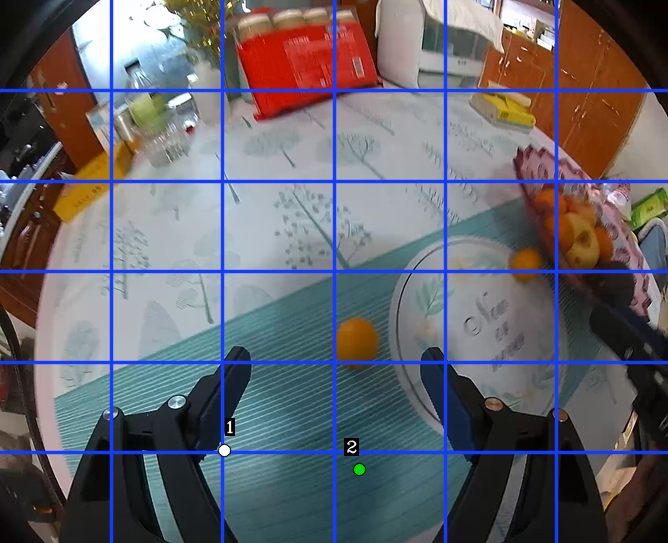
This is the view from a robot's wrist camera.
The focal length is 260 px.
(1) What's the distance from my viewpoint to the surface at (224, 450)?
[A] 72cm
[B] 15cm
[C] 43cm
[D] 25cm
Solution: [B] 15cm
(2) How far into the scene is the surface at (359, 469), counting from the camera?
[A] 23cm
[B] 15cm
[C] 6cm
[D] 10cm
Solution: [B] 15cm
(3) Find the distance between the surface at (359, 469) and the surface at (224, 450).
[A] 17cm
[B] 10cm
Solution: [B] 10cm
